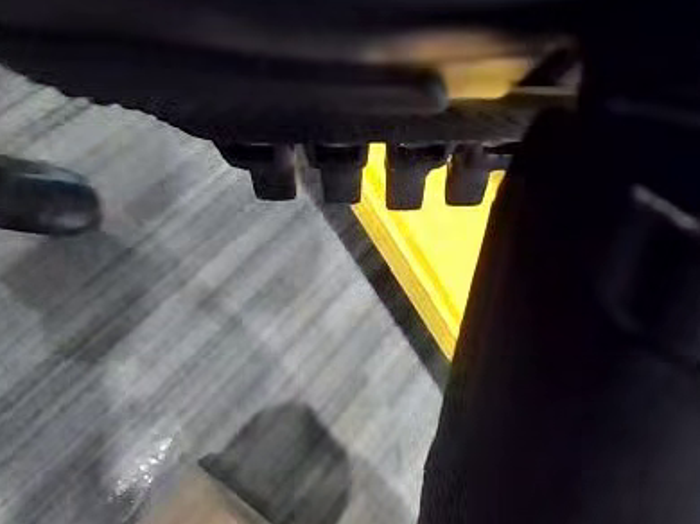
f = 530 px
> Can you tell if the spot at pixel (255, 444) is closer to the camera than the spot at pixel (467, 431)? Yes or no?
No
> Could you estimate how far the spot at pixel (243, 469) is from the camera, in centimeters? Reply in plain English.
The spot at pixel (243, 469) is at a depth of 69.9 cm.
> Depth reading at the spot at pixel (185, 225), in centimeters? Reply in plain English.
The spot at pixel (185, 225) appears at a camera distance of 63.1 cm.
